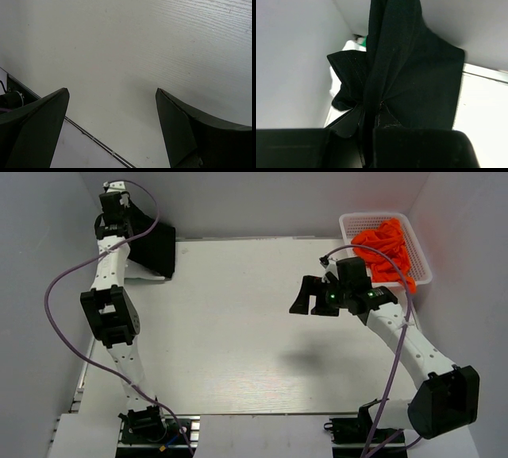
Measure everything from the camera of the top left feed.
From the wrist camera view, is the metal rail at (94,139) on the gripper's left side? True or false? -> True.
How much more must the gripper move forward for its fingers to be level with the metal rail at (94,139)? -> 5.0 cm.
